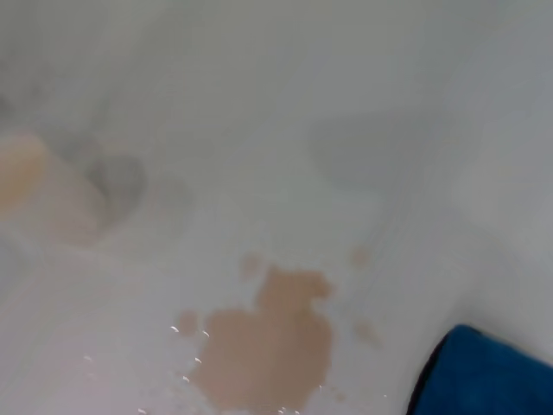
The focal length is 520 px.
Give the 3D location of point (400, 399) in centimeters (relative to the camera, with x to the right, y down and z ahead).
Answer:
(7.0, 11.2, 31.1)

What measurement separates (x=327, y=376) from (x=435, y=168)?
0.151m

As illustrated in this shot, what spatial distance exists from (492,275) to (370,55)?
6.84 inches

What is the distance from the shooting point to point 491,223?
1.073 feet

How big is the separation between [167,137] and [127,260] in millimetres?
98

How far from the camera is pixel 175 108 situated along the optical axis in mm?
412

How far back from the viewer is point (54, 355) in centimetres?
38.0

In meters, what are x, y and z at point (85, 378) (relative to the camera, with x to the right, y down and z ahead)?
(-0.138, 0.118, 0.368)

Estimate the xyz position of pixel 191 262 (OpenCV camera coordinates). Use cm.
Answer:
(-6.5, 3.8, 37.3)

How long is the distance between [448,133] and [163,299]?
0.226 meters

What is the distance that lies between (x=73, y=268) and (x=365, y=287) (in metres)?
0.217

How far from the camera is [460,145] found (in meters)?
0.344

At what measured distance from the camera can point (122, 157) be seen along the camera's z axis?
41.2 cm

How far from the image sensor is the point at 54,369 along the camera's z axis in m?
0.377

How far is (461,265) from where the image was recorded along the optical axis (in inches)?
12.78

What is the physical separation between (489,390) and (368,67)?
224mm

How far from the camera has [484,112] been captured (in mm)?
346

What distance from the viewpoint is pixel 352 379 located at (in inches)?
12.66
